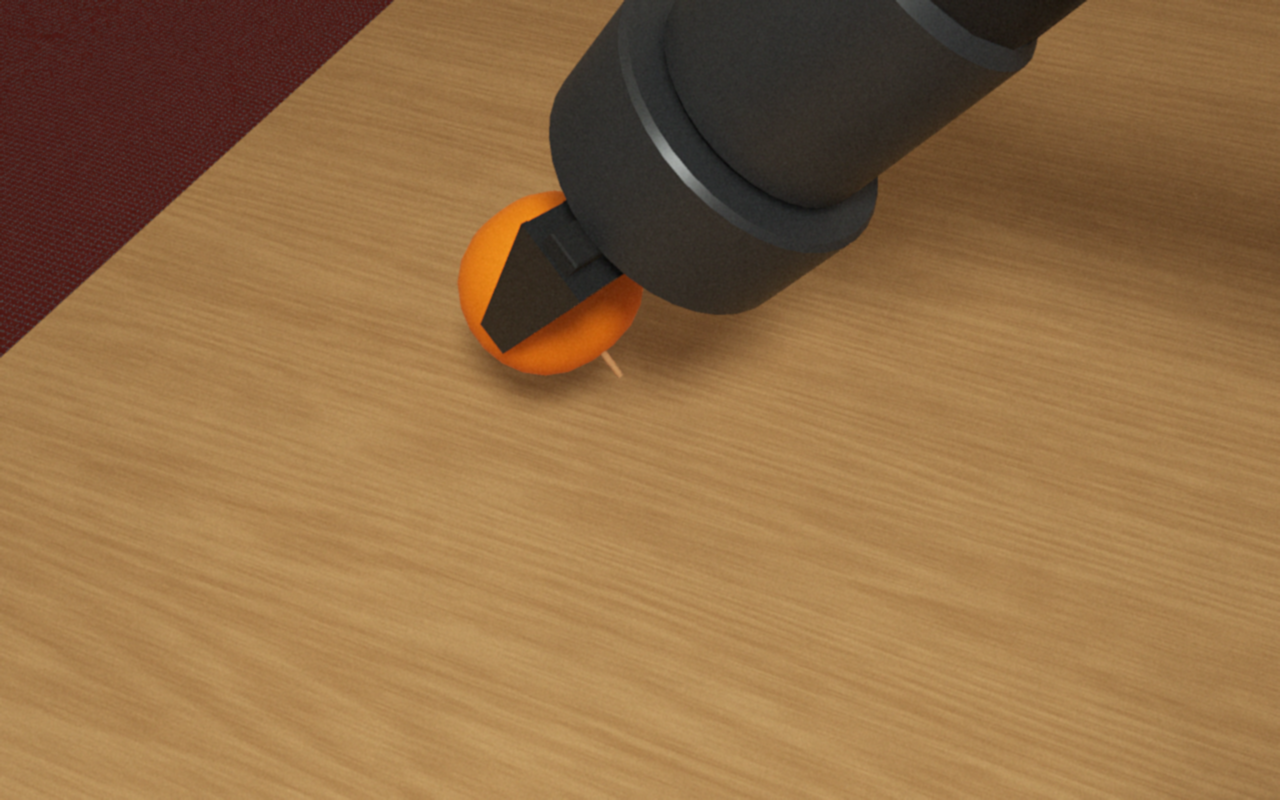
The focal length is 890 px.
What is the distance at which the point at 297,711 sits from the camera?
29.6 cm

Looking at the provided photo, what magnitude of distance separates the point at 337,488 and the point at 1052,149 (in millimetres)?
425

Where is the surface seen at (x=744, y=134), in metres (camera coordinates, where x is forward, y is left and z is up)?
(0.193, -0.023, 0.057)

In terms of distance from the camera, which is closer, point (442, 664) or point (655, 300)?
point (442, 664)

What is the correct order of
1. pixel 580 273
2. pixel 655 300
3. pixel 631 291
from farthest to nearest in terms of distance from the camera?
pixel 655 300 > pixel 631 291 > pixel 580 273

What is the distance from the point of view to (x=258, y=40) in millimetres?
1917

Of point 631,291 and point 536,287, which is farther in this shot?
point 631,291

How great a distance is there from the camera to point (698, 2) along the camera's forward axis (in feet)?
0.633

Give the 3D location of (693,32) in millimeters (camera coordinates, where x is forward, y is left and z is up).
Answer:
(193, -12, 79)

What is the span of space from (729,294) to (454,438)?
0.587ft

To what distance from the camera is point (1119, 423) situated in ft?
1.257

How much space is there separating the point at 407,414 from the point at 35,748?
169 mm

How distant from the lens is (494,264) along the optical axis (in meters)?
0.275

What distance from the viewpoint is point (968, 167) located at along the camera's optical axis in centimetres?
49.4

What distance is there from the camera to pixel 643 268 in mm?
220

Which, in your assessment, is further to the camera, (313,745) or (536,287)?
(313,745)

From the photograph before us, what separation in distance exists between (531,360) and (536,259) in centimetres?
6.5

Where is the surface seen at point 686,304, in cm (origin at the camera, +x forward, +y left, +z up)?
(22.9, -1.2, 2.5)

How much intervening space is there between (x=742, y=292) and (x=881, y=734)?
165mm

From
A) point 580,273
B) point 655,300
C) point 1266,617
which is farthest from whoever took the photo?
point 655,300

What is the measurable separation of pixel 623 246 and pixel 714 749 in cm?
17.2

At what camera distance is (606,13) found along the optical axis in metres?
0.589

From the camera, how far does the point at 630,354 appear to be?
1.313ft
